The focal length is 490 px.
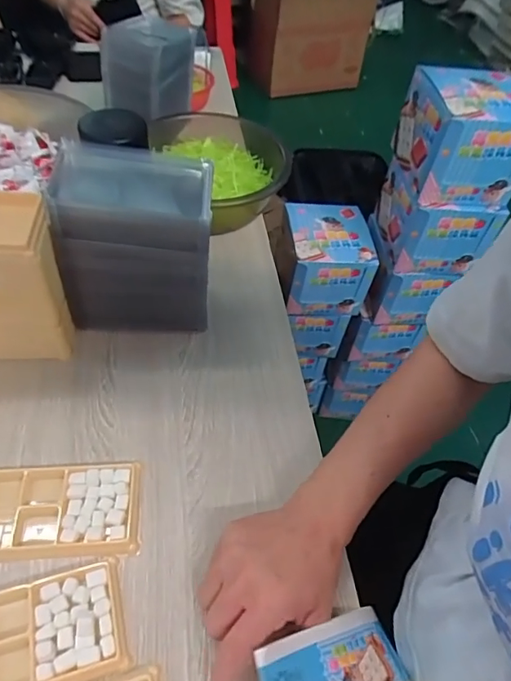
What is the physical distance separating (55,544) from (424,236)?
0.672 metres

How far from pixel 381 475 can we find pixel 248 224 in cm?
40.6

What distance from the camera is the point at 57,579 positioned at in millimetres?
372

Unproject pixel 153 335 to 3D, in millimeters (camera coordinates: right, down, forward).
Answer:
(-113, -6, 544)

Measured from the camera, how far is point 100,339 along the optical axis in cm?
54.2

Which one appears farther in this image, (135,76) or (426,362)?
(135,76)

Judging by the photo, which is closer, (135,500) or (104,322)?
(135,500)

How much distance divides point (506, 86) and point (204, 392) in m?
0.644

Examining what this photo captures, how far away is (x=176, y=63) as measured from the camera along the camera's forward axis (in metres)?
0.727

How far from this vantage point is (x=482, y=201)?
758mm

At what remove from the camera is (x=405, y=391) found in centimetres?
40.8

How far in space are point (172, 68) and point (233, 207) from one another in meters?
0.281

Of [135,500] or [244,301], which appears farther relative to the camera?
[244,301]

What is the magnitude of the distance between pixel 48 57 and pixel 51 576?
0.969m

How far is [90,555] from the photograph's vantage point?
0.391 metres

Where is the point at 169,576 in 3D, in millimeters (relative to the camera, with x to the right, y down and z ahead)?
(-68, 187, 387)

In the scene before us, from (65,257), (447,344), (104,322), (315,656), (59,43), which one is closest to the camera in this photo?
(315,656)

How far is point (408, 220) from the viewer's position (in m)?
0.777

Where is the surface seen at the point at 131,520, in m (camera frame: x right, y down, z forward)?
(-0.104, 0.150, 0.406)

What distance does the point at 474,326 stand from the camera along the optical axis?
356 mm

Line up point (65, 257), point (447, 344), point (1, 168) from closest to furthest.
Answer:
point (447, 344) < point (65, 257) < point (1, 168)

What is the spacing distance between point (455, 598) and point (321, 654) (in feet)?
0.353

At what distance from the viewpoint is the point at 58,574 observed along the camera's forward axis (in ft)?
1.231
